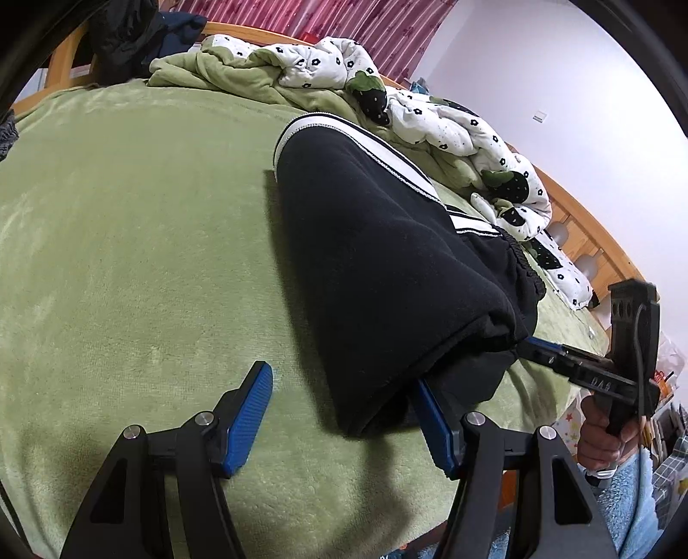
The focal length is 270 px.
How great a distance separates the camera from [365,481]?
11.1 centimetres

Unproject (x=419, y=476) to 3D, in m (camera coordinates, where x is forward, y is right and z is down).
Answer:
(0.125, 0.047, 0.104)

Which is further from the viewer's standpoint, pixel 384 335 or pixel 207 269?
pixel 207 269

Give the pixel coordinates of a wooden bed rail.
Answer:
[593,232]

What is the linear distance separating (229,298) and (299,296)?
4.6 centimetres

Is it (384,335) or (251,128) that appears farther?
(251,128)

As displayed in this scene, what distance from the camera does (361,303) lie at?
0.385 feet

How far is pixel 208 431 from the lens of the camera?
6.6 cm

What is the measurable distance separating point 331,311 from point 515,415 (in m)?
0.218

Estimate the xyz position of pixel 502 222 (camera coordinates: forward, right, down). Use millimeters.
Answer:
(743, 545, -255)

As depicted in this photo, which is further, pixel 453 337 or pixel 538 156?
pixel 538 156

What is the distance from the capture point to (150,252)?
13.4 cm

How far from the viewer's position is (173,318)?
0.119m

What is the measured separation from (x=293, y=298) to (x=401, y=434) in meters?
0.107

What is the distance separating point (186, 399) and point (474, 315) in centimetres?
12.9

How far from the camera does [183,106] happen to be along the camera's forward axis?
352 millimetres

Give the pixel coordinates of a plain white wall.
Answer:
(558, 77)

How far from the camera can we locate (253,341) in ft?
0.441

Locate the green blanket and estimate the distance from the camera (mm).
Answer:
[129, 257], 123 mm

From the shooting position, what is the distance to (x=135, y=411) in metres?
0.082
